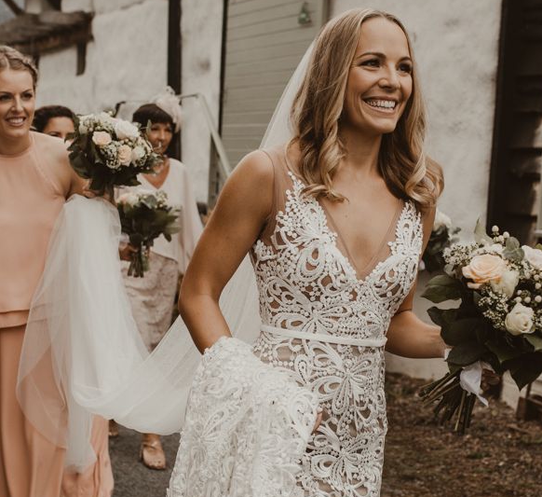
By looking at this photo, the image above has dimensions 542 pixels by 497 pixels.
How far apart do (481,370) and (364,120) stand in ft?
2.74

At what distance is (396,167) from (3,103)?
1988mm

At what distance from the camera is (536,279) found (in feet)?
9.63

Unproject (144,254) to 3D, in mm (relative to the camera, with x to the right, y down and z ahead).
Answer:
(-800, 35, 6119)

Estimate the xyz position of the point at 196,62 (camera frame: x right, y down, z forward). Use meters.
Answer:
(-1.03, -2.57, 13.33)

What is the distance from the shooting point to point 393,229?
2972 millimetres

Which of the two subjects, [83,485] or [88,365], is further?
[83,485]

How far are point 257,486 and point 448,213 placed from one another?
21.5ft

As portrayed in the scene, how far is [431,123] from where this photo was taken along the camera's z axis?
8.93 metres

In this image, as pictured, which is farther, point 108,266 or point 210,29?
point 210,29

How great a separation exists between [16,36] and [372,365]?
18648 mm

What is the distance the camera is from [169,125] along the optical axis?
715 centimetres

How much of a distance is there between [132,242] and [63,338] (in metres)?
1.86

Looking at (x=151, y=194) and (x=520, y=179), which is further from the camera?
(x=520, y=179)

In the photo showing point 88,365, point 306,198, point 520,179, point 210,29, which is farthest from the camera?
point 210,29

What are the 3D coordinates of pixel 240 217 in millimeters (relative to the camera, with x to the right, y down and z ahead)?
(-89, -90, 2828)

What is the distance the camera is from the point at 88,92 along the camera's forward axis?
56.3ft

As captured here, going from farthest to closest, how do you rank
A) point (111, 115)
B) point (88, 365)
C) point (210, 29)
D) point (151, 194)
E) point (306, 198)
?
point (210, 29) → point (151, 194) → point (111, 115) → point (88, 365) → point (306, 198)

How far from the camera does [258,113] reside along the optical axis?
38.2 ft

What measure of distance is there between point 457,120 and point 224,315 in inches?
219

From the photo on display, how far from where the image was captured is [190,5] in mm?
13450

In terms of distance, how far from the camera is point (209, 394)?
268 centimetres

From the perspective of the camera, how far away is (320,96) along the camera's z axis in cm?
288
